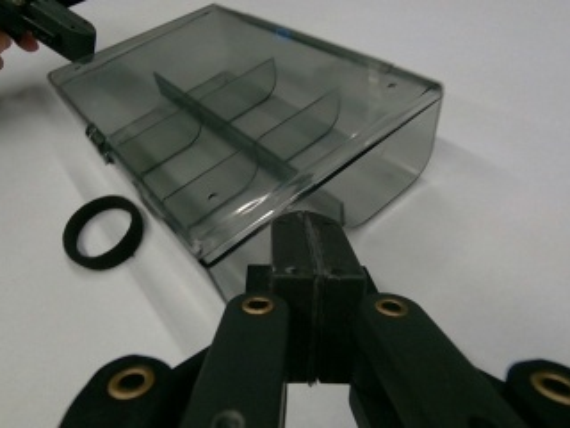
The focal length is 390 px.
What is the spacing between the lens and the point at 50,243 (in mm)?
205

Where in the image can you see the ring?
(104, 232)

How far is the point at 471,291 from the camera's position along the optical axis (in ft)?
0.51

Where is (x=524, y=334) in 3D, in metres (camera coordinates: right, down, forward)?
(0.085, 0.043, 0.143)

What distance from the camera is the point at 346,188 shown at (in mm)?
155

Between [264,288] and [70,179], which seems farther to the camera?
[70,179]

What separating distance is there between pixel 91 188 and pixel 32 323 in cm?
8.9

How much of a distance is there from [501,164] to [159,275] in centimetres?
17.6

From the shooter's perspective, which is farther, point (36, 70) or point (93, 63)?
point (36, 70)

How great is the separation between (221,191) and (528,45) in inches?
8.87

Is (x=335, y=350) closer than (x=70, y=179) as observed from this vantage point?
Yes

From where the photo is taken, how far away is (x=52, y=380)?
153 mm

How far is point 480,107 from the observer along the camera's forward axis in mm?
228

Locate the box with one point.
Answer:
(243, 125)

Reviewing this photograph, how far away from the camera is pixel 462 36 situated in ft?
0.93

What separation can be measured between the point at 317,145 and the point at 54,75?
0.16m

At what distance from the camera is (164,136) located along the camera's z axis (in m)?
0.25

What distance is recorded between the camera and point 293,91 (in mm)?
252

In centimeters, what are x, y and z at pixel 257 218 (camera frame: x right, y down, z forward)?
(-1.0, 0.2, 13.3)
